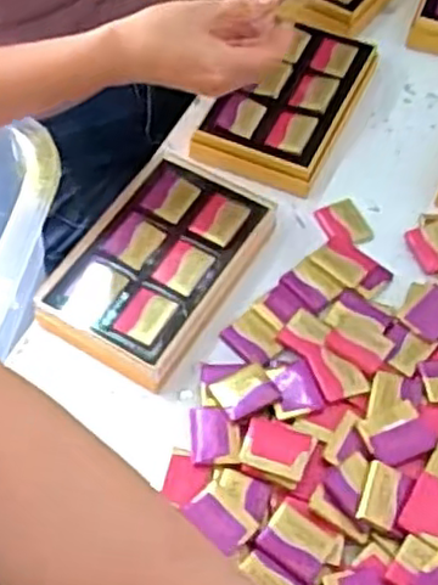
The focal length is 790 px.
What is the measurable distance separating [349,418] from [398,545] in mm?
82

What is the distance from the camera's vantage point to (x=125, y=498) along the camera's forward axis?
12.25 inches

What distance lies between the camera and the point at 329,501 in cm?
49.6

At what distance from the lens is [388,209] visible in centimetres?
64.8

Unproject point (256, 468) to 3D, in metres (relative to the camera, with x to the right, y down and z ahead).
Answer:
(0.023, 0.111, 0.505)

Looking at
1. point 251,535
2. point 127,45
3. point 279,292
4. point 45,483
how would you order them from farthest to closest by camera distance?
point 279,292
point 127,45
point 251,535
point 45,483

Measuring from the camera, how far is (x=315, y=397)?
0.540 m

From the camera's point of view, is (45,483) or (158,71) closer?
(45,483)

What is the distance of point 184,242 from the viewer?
22.86 inches

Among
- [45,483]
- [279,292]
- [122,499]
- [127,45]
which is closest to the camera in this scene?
[45,483]

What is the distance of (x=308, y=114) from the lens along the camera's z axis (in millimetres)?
665

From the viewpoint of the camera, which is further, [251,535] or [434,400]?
[434,400]

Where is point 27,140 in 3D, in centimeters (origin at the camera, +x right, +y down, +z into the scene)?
(-17.3, -13.7, 70.1)

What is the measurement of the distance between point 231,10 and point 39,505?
14.62 inches

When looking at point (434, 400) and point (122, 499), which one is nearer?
point (122, 499)

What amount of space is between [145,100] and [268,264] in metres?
0.373

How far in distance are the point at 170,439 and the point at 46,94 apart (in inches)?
10.31

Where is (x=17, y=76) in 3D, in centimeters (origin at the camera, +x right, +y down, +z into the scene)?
(-14.4, -15.6, 55.6)

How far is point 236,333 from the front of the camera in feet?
1.909

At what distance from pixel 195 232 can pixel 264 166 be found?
3.86 inches

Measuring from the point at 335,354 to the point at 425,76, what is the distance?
31.1cm

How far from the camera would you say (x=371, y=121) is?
27.64 inches

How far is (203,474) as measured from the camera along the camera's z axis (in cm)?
52.0
